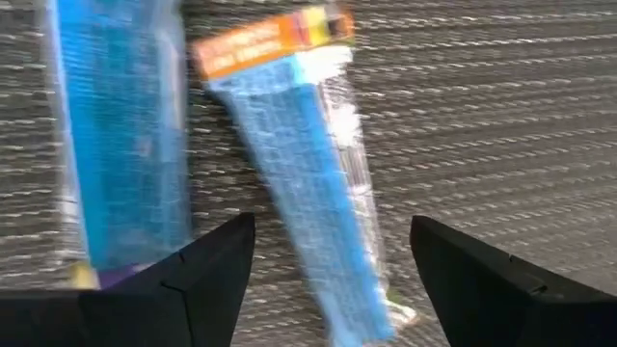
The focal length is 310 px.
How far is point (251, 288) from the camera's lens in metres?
0.135

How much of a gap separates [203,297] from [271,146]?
0.046 meters

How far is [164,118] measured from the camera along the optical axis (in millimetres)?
84

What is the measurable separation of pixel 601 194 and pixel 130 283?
8.35 inches

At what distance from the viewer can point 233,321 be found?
8.7 centimetres

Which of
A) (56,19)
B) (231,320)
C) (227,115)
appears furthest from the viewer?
(227,115)

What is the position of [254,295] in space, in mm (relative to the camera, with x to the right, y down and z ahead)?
(-25, 52, 137)

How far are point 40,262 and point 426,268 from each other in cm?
13.3

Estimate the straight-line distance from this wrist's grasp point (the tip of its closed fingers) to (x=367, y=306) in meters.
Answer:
0.033

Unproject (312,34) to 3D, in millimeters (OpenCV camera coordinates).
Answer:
(0, -41, 90)

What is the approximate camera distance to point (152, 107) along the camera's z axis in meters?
0.081

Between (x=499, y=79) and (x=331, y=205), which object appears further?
(x=499, y=79)

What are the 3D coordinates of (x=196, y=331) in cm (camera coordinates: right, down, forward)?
(-2.4, 3.2, 6.4)

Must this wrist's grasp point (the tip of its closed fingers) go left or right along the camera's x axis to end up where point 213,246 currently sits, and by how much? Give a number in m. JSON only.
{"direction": "left", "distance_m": 0.035}

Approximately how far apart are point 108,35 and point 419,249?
0.331 feet

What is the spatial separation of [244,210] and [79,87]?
6.6 centimetres

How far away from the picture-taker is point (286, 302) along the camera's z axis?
0.468ft

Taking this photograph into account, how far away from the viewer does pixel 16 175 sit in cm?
9.9

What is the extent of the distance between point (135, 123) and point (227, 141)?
3.3 centimetres

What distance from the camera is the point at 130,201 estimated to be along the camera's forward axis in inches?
3.46

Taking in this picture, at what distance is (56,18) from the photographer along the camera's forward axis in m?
0.064

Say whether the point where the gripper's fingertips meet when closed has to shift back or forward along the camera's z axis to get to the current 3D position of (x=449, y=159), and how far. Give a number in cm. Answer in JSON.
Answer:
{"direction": "forward", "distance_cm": 2.3}

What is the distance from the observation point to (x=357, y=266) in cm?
11.1

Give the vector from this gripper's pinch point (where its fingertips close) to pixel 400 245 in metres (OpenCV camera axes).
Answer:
(0.031, 0.013, 0.034)

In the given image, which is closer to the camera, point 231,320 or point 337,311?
point 231,320

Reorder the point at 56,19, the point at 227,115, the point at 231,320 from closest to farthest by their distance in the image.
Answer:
the point at 56,19, the point at 231,320, the point at 227,115

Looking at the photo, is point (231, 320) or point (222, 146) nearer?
point (231, 320)
